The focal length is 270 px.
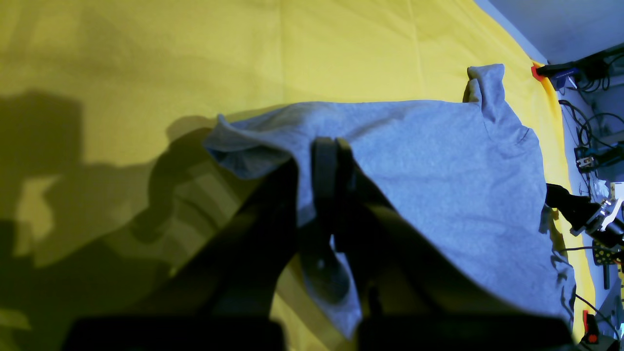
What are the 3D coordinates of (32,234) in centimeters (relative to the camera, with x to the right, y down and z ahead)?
(-14.6, 2.9, 13.3)

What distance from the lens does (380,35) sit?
0.313 metres

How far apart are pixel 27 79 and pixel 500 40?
741 mm

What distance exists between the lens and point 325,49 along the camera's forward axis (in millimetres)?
258

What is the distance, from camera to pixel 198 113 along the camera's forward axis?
18.5cm

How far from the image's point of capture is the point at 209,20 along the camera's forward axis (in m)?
0.202

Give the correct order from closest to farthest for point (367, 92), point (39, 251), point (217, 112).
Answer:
point (39, 251) → point (217, 112) → point (367, 92)

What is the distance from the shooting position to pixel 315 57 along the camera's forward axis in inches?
9.83

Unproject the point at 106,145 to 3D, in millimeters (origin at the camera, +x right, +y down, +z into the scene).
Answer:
(-125, -20, 155)

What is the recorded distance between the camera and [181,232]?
0.543ft

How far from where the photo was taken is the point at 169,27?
18.6 cm

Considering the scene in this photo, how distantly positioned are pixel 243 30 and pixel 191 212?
0.151 metres

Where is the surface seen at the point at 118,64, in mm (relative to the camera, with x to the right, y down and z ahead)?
(-126, -72, 166)

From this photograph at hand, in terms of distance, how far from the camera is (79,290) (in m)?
0.137

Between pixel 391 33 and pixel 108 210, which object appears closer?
pixel 108 210

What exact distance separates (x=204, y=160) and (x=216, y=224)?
0.045 m

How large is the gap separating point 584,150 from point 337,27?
3.355ft

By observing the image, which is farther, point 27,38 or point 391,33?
point 391,33

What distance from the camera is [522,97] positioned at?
595 millimetres

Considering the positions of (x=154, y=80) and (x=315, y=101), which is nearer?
(x=154, y=80)

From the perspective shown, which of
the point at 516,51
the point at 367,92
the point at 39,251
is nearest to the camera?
the point at 39,251

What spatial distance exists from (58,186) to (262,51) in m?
0.165

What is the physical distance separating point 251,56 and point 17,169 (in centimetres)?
16.1
